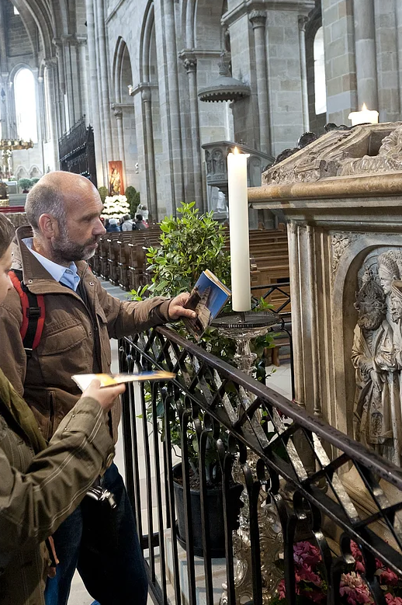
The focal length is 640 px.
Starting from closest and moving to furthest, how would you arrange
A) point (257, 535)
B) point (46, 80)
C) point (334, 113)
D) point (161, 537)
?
point (257, 535)
point (161, 537)
point (334, 113)
point (46, 80)

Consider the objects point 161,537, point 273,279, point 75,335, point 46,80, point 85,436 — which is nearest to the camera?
point 85,436

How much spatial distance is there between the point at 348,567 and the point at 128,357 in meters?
1.74

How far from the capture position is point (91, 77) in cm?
2151

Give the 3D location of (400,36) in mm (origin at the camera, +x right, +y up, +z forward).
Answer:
(2297, 3047, 7182)

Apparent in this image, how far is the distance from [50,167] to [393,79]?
30849mm

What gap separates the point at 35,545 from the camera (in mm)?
1240

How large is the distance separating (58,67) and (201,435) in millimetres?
32313

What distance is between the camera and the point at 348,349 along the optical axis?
2.22 meters

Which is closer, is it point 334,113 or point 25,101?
point 334,113

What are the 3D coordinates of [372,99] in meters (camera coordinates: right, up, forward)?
(2.00, 2.36, 7.35)

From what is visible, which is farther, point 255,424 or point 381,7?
point 381,7

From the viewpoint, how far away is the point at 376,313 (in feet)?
6.69

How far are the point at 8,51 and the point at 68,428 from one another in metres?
39.9

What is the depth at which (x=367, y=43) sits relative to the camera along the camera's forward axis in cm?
724

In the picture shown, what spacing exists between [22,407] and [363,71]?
7.04 meters

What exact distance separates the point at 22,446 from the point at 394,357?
118 centimetres

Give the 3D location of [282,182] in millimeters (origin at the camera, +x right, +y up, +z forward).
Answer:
(297, 435, 2303)

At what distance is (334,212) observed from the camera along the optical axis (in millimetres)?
2091

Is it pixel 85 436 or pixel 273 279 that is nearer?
pixel 85 436

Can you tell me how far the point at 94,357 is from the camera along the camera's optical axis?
1923 millimetres

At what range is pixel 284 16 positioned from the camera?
1052 cm

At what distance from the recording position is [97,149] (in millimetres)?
21833
